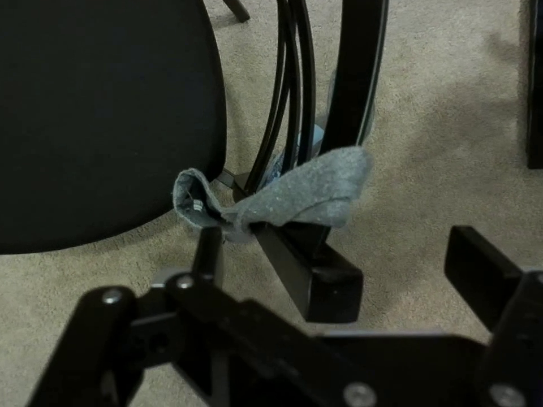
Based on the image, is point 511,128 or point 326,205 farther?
point 511,128

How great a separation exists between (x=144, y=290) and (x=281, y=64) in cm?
89.5

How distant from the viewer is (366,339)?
0.097 m

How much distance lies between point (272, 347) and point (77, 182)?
59.4 cm

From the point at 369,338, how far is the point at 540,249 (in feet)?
3.962

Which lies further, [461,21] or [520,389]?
[461,21]

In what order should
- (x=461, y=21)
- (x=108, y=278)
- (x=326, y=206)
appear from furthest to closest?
(x=108, y=278) > (x=461, y=21) > (x=326, y=206)

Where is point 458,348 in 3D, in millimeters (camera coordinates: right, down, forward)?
(41, 32, 93)

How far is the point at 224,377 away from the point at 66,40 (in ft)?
1.989

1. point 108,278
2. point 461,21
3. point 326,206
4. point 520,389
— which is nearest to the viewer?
point 520,389

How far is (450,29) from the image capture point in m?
1.021

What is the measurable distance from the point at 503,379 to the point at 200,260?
85 mm

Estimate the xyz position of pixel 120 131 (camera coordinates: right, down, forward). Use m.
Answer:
(-0.217, -0.103, 0.588)

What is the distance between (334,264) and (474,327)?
1.115 m

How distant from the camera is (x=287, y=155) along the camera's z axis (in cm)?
31.7

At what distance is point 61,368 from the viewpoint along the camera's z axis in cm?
8.2

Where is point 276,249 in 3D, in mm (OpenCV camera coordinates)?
(3, 28, 252)

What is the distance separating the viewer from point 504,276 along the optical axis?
0.419 ft

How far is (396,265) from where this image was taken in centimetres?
111.1

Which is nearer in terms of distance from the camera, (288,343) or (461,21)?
(288,343)

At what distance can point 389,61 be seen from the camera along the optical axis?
103.5cm

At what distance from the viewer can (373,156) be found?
3.511ft

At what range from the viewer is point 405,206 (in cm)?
108.7
